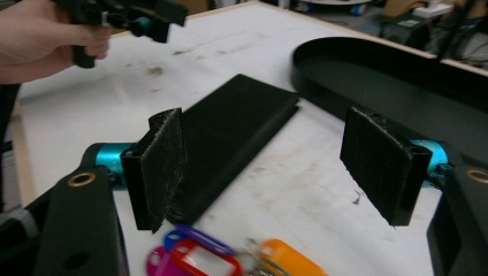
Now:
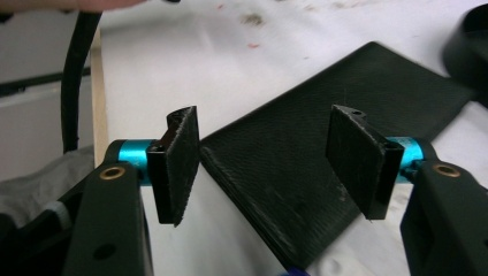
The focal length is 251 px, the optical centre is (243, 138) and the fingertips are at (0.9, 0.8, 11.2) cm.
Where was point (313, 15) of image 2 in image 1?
[203, 61]
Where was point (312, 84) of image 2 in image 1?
[201, 106]
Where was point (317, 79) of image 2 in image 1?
[204, 103]
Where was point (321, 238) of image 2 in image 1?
[205, 201]
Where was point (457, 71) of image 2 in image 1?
[299, 88]
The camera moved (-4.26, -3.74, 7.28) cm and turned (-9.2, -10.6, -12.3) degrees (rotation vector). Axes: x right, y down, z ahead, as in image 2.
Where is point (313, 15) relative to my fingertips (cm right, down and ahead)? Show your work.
Same point in image 1: (203, 61)
Lens distortion: small
With the camera's turn undone = (203, 61) rotated by (9.2, 10.6, 12.3) degrees = (271, 13)
Disparity in x = 271 − 313 = -42 px
Pixels from centre = 271 − 243 = 28 px
Depth = (focal length × move right − pixels from centre × move ahead) / disparity = (251 × (-4.26) − 28 × 7.28) / (-42) = (-1069.26 − 203.84) / (-42) = -1273.1 / (-42) = 30.3 cm
Right of the camera ≈ 8.5 cm
Down from the camera ≈ -15.0 cm
Offset = (right, down, depth) − fingertips = (8.5, -15.0, 30.3) − (0.9, 0.8, 11.2) = (7.6, -15.8, 19.1) cm
Would closing now pinch that exact spot? no
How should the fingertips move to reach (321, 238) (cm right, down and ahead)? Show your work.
Same point in image 1: (205, 201)
Lens distortion: small
With the camera's turn undone = (205, 201) rotated by (9.2, 10.6, 12.3) degrees = (244, 155)
Disparity in y = 155 − 238 = -83 px
Pixels from centre = 155 − 138 = 17 px
Depth = (focal length × move down − pixels from centre × move ahead) / disparity = (251 × (-3.74) − 17 × 7.28) / (-83) = (-938.74 − 123.76) / (-83) = -1062.5 / (-83) = 12.8 cm
Right of the camera = (x − centre x) × depth / focal length = (321 − 243) × 12.8 / 251 = 4.0 cm
Down from the camera = (y − centre y) × depth / focal length = (238 − 138) × 12.8 / 251 = 5.1 cm
Offset = (right, down, depth) − fingertips = (4.0, 5.1, 12.8) − (0.9, 0.8, 11.2) = (3.1, 4.3, 1.6) cm
Would closing now pinch that exact spot? no
